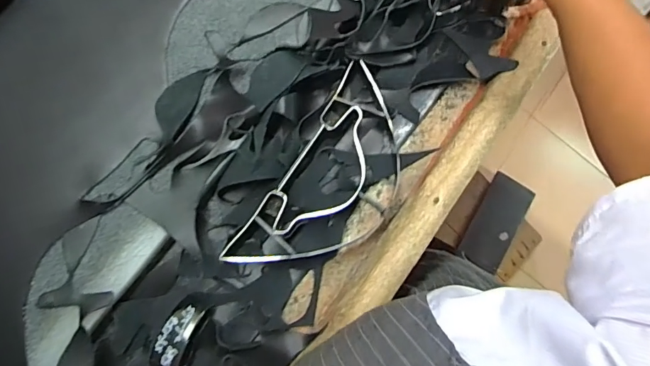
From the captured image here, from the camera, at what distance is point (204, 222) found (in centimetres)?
50.3

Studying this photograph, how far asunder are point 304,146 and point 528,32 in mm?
313

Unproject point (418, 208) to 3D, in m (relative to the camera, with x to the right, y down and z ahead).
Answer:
(0.105, 0.028, 0.501)

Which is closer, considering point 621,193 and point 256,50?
point 621,193

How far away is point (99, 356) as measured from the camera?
474 mm

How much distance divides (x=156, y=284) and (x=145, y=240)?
0.06m

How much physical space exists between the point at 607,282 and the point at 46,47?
0.57 metres

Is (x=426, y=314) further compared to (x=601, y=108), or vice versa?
(x=601, y=108)

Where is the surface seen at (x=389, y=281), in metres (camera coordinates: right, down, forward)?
(0.069, 0.106, 0.476)

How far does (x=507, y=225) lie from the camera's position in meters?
1.48

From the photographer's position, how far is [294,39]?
0.51m

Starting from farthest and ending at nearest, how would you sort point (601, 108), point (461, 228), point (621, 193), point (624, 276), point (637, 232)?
1. point (461, 228)
2. point (601, 108)
3. point (621, 193)
4. point (637, 232)
5. point (624, 276)

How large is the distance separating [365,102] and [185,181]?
232 millimetres

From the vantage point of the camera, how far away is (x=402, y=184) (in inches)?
20.86

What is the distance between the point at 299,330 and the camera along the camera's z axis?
1.609 feet

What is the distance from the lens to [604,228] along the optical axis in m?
0.31

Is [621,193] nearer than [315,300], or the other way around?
[621,193]

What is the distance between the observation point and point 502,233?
1477mm

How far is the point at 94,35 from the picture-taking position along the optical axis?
1.709 ft

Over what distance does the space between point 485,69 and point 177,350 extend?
470mm

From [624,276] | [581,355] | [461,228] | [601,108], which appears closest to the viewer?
[581,355]

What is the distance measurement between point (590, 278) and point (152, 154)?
409 mm

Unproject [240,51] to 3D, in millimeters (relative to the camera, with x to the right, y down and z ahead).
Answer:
(-93, -146, 495)
